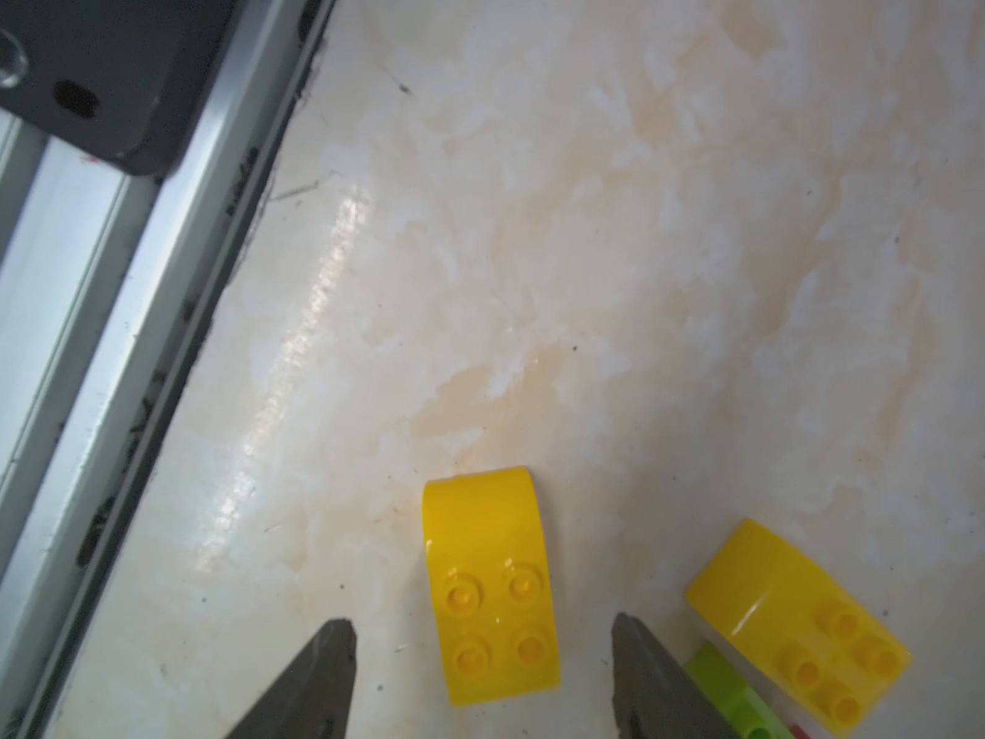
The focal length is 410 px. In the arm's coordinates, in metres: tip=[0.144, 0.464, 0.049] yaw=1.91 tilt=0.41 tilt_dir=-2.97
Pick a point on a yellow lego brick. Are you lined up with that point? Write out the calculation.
Yellow lego brick: at (491, 589)
Going straight down, the gripper lands at: (486, 604)
Error right in the image ≈ 0.001 m
Error up in the image ≈ 0.004 m
Image right, in the arm's axes = (cos(yaw), sin(yaw)) = (cos(1.91), sin(1.91)) = (-0.333, 0.943)
Image up, in the arm's axes = (-sin(yaw), cos(yaw)) = (-0.943, -0.333)
Move = error right · image right + error up · image up = 0.001 · (-0.333, 0.943) + 0.004 · (-0.943, -0.333) = (-0.004, 0.000) m
Goal = tip + move = (0.144, 0.464) + (-0.004, 0.000) = (0.140, 0.464) m
Length of the move = √((-0.004)² + 0.000²) = 0.004 m
Lined up (within 0.02 m)? 0.004 < 0.02, so yes
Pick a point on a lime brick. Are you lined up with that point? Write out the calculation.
Lime brick: at (728, 691)
Going straight down, the gripper lands at: (486, 604)
Error right in the image ≈ 0.071 m
Error up in the image ≈ -0.030 m
Image right, in the arm's axes = (cos(yaw), sin(yaw)) = (cos(1.91), sin(1.91)) = (-0.333, 0.943)
Image up, in the arm's axes = (-sin(yaw), cos(yaw)) = (-0.943, -0.333)
Move = error right · image right + error up · image up = 0.071 · (-0.333, 0.943) + (-0.030) · (-0.943, -0.333) = (0.005, 0.077) m
Goal = tip + move = (0.144, 0.464) + (0.005, 0.077) = (0.149, 0.541) m
Length of the move = √(0.005² + 0.077²) = 0.077 m
Lined up (within 0.02 m)? 0.077 ≥ 0.02, so no
